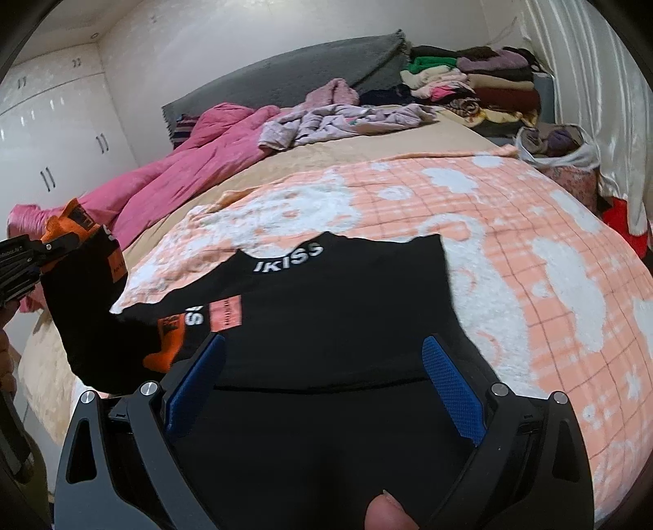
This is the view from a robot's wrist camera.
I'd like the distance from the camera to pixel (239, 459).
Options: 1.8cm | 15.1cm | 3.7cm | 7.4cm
15.1cm
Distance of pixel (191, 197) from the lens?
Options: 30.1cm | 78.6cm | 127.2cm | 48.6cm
78.6cm
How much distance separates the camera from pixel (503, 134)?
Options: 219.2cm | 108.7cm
108.7cm
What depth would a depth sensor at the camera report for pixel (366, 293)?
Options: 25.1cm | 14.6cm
25.1cm
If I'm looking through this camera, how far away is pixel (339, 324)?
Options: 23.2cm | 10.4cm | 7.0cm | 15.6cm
23.2cm
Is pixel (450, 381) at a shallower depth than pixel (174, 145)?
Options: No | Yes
Yes
